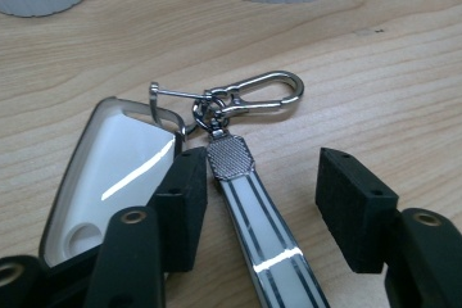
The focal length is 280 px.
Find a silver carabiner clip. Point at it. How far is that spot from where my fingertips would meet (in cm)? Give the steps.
Where the fingertips would meet: at (260, 172), depth ≈ 11.4 cm
Silver carabiner clip: at (239, 105), depth ≈ 12.1 cm
Forward = object depth − fingertip depth = 12.1 − 11.4 = 0.7 cm
Right of the fingertips ≈ -0.8 cm
Down from the fingertips ≈ -2.8 cm
Straight-line distance = √(forward² + right² + down²) = √(0.7² + (-0.8)² + (-2.8)²) = 3.0 cm
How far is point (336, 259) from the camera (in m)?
0.10
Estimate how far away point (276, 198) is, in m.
0.11
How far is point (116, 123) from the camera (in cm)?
10.7
